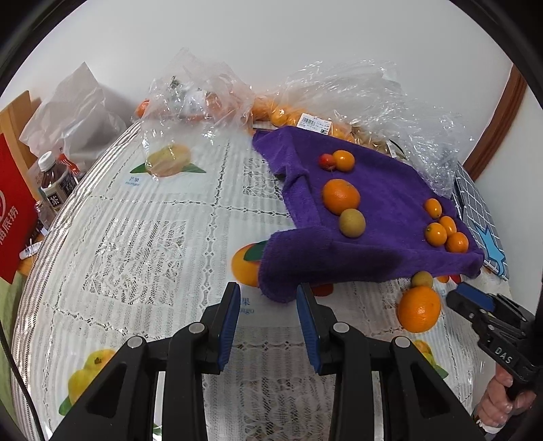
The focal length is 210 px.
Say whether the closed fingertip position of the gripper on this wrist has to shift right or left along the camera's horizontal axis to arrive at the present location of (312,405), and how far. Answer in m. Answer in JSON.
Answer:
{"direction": "right", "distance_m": 0.028}

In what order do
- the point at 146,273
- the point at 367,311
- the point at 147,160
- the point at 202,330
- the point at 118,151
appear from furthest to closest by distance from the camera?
the point at 118,151 > the point at 147,160 > the point at 367,311 > the point at 146,273 > the point at 202,330

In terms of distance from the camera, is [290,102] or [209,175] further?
[290,102]

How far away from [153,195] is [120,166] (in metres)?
0.082

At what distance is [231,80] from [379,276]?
1.081 ft

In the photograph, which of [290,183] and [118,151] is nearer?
[290,183]

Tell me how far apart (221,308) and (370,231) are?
18.5cm

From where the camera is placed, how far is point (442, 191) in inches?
11.60

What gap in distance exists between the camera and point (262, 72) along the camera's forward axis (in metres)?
0.331

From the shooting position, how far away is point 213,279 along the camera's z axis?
0.469 ft

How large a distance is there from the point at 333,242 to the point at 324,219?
70mm

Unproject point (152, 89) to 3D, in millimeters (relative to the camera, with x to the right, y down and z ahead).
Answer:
(-182, -231, 230)

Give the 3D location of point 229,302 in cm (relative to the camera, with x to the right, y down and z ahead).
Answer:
(-1.9, 3.2, 9.6)

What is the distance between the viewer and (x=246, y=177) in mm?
226

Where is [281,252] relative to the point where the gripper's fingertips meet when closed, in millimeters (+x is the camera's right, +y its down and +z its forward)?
(8, -24, 3)

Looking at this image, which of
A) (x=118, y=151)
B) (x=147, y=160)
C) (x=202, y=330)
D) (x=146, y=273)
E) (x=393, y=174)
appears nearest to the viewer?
(x=202, y=330)

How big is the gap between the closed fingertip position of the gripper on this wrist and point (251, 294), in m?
0.017

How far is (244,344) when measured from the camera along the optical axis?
12.0cm

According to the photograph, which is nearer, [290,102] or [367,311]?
[367,311]

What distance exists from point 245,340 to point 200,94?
30.7cm

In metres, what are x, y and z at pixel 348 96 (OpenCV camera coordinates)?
(0.165, -0.290, 0.340)

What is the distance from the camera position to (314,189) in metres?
0.233

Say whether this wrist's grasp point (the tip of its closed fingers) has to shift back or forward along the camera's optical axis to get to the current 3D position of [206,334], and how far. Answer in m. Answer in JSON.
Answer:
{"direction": "back", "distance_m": 0.056}

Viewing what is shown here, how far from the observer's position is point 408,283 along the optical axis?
18.3cm

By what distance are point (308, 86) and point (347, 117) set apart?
0.101 metres

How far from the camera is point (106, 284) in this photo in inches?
4.64

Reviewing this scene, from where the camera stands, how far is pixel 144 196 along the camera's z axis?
0.176 metres
